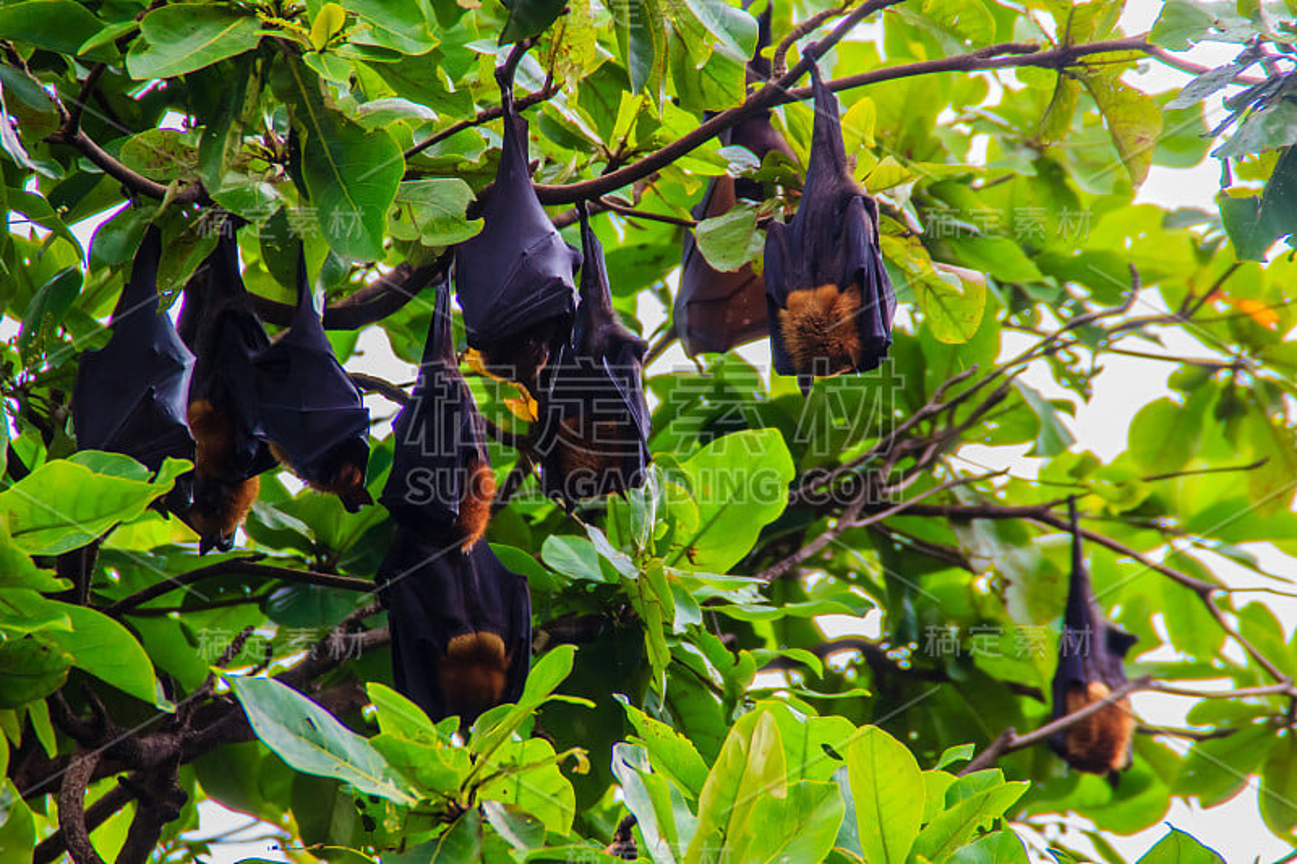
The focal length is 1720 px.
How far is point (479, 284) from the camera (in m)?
1.538
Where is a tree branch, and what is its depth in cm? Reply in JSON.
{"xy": [237, 571], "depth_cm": 165.4}
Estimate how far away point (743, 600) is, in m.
1.687
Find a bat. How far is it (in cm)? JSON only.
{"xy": [827, 266], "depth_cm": 153.0}
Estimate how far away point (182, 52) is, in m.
1.297
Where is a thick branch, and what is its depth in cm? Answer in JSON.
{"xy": [838, 83], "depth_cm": 148.5}
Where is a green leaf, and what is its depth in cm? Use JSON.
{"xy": [346, 172], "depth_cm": 138.3}
